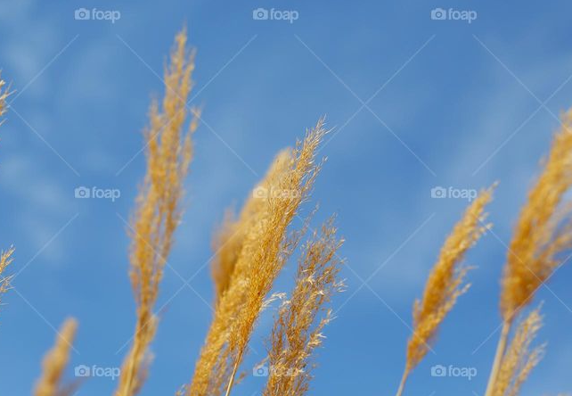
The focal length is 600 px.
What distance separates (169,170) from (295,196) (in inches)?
32.6

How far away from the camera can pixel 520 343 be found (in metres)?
3.13

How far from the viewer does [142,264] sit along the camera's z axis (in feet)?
10.9

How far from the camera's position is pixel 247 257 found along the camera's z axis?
174 inches

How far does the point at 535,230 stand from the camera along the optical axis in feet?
9.43

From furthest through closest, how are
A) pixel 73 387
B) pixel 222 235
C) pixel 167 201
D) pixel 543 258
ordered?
pixel 73 387 > pixel 222 235 > pixel 167 201 > pixel 543 258

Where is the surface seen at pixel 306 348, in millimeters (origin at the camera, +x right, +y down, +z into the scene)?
(127, 962, 3803)

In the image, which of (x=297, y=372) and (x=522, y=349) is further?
(x=297, y=372)

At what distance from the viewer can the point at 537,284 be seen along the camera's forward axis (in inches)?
113

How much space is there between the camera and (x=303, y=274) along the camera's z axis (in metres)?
3.93

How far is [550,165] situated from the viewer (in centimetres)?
290

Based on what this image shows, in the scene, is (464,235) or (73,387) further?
(73,387)

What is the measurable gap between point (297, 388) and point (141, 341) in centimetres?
107

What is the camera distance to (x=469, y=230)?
3.88m

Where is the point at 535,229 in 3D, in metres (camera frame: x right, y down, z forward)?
(1.18, 0.15, 2.87)

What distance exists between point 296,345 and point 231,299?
537 mm

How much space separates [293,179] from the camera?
3.84 m

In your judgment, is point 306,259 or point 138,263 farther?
point 306,259

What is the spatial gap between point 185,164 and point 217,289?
1.68 metres

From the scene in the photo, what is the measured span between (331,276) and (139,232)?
133cm

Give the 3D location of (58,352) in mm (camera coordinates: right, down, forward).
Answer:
(-3277, 2224, 8388)

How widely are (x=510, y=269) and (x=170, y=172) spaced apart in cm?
190

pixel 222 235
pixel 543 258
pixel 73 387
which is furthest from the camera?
pixel 73 387
